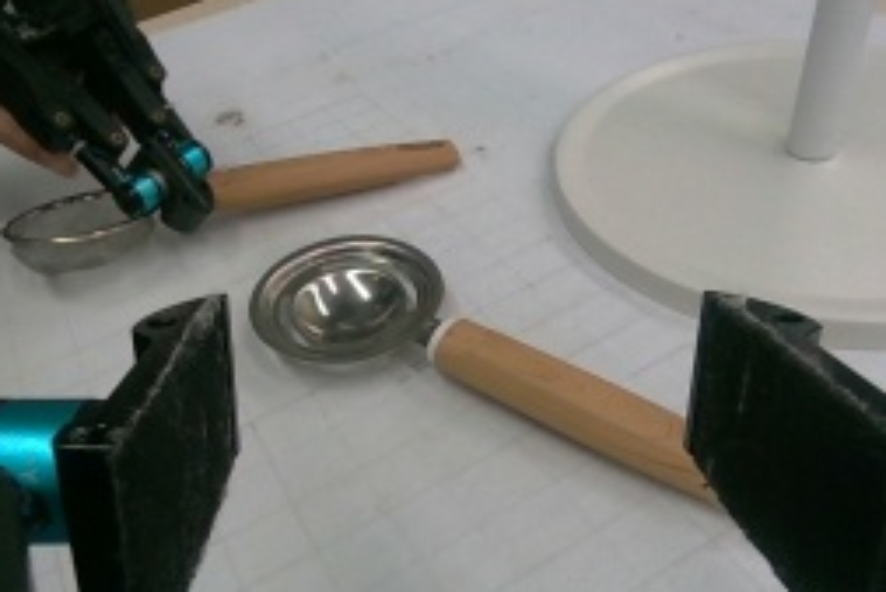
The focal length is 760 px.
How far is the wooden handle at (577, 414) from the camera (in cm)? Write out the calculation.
Actual size: about 1.8 cm
Edge pixels: (568, 433), (595, 380)
Size in pixels = sqrt((595 - 568)^2 + (433 - 380)^2) = 59 px
Depth = focal length * actual size / size in pixels = 760 * 1.8 / 59 = 23.2 cm
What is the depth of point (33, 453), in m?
0.075
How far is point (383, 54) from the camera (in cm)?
47.7
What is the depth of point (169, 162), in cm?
32.2
